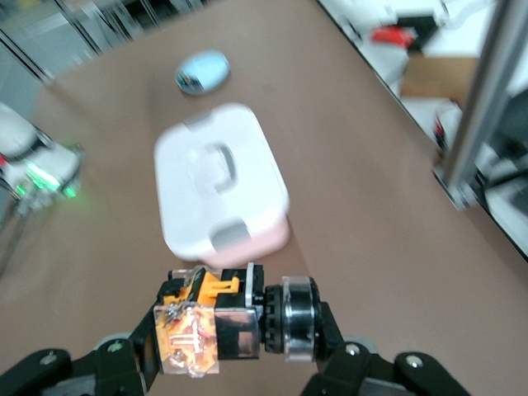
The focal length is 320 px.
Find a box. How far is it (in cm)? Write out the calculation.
Location: (224, 201)
Opposite edges: (160, 215), (277, 166)
Apparent size = sqrt((277 - 160)^2 + (215 - 166)^2) = 127 px
True size ≈ 23.5 cm
Distance from the camera = focal length * true size / apparent size = 320 * 23.5 / 127 = 59.2 cm
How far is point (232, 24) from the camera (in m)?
1.252
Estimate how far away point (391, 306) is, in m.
0.563
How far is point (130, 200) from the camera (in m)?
0.873
